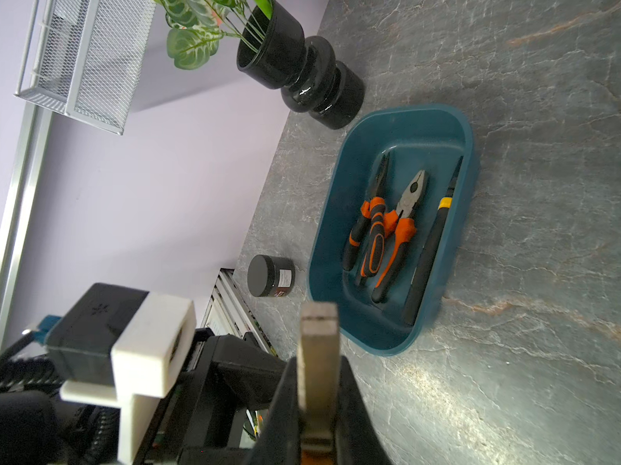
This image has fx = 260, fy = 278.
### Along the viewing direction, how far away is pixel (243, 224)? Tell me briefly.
It's 69.1 centimetres away.

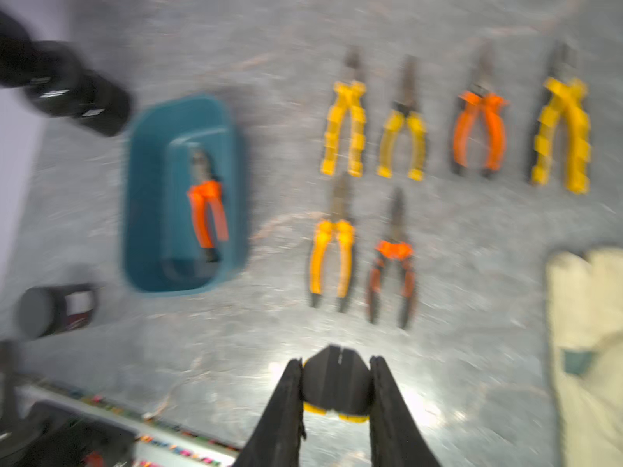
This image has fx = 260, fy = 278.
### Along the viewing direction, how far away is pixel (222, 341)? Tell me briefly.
It's 38.3 centimetres away.

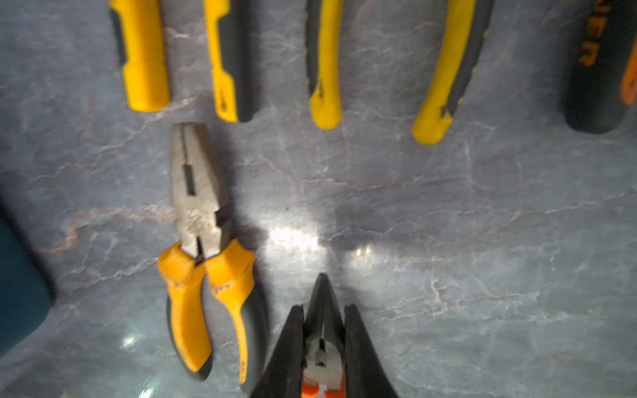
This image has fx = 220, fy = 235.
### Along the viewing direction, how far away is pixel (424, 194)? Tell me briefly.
It's 10.1 centimetres away.

